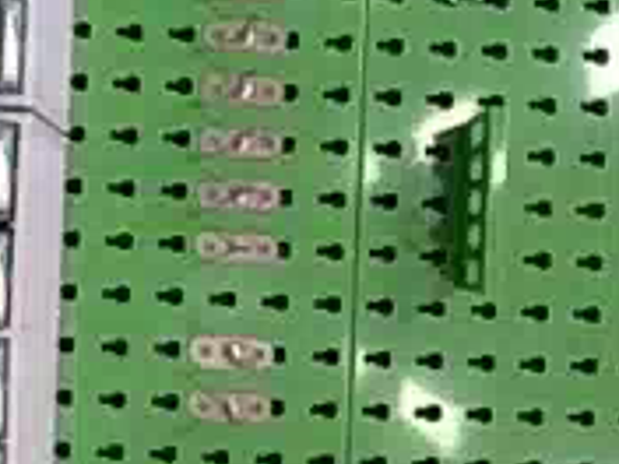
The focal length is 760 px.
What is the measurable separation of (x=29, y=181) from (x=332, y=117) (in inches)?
11.85

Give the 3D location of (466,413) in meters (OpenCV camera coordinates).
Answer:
(0.148, 0.176, 0.759)

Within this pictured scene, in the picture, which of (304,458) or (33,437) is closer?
(33,437)

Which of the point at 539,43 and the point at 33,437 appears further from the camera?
the point at 539,43

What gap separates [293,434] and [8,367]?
292 mm

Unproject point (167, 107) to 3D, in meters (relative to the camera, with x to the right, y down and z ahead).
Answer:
(-0.137, -0.119, 0.715)

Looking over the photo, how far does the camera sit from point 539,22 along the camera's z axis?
30.12 inches

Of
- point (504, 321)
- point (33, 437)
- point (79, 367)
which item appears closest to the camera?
point (33, 437)

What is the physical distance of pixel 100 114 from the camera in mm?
706

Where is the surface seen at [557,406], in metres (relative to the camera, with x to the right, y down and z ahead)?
(0.235, 0.168, 0.762)

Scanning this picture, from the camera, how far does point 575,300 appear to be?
76.6cm

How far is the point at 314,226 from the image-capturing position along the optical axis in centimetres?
73.2

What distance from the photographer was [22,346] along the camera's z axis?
21.95 inches

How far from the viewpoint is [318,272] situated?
732 millimetres

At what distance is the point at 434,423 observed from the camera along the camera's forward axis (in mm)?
744

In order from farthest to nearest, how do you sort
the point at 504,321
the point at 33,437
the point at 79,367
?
1. the point at 504,321
2. the point at 79,367
3. the point at 33,437

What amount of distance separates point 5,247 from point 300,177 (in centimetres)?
29.5

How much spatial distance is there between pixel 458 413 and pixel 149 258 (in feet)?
1.085

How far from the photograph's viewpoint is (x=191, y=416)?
71.4 centimetres

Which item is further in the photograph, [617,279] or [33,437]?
[617,279]

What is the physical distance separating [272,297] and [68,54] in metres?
0.301

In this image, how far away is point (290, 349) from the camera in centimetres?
72.7

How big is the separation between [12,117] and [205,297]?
25.8cm
